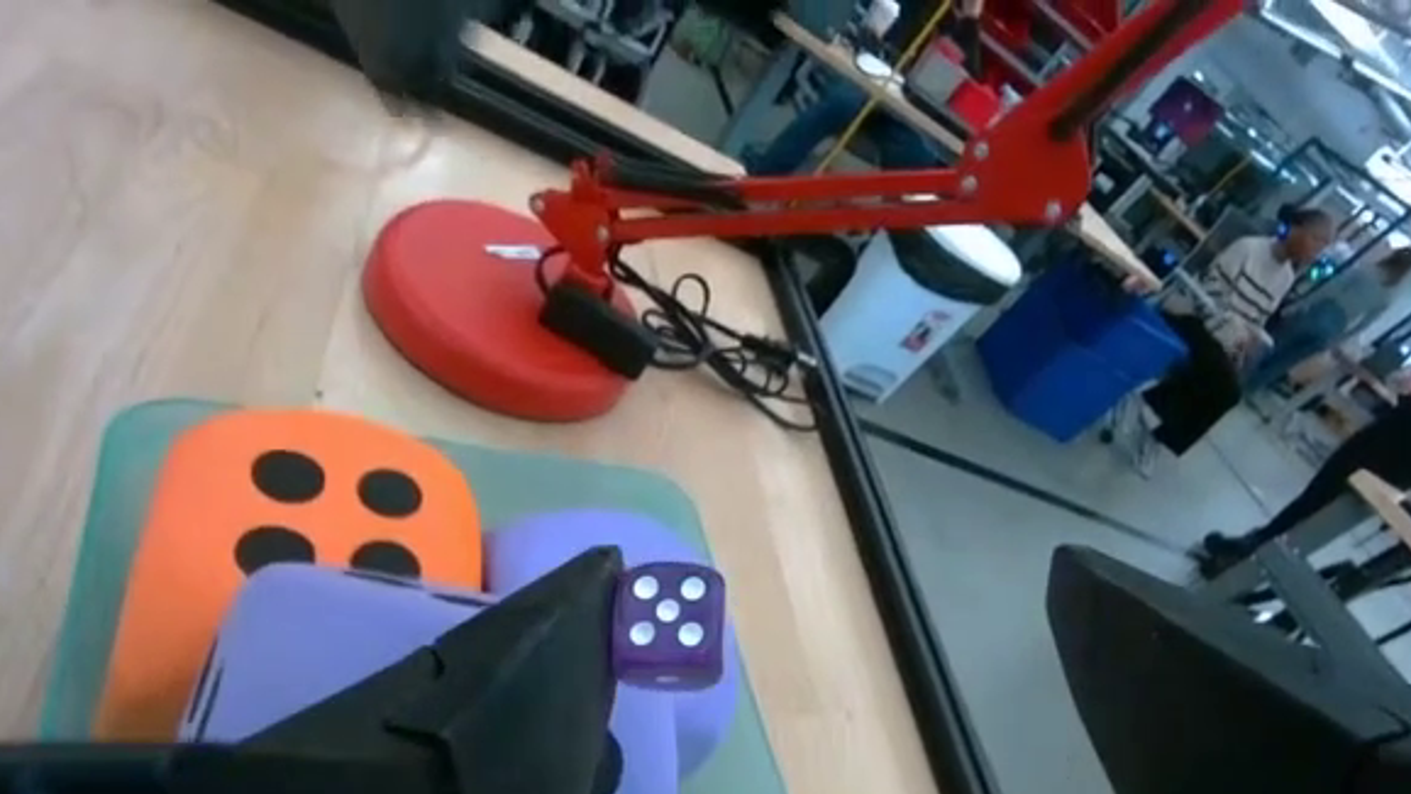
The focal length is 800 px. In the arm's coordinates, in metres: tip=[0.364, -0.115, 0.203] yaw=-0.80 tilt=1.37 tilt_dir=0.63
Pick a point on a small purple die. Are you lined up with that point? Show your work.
Small purple die: pixel (674, 621)
Going straight down, the gripper lands at: (632, 790)
Error right in the picture ≈ -0.019 m (measured parallel to the ground, though from here the point appears right of the landing spot)
Error up in the picture ≈ -0.009 m (measured parallel to the ground, though from here the point appears above the landing spot)
Picture right, in the arm's axes = (cos(yaw), sin(yaw)) = (cos(-0.80), sin(-0.80)) = (0.697, -0.717)
Picture up, in the arm's axes = (-sin(yaw), cos(yaw)) = (0.717, 0.697)
Move = error right × picture right + error up × picture up = -0.019 × (0.697, -0.717) + (-0.009) × (0.717, 0.697) = (-0.020, 0.007) m
New position = tip + move = (0.364, -0.115) + (-0.020, 0.007) = (0.344, -0.108) m
Distance to move = √((-0.020)² + 0.007²) = 0.021 m
Lined up (within 0.02 m)? 0.021 ≥ 0.02, so no
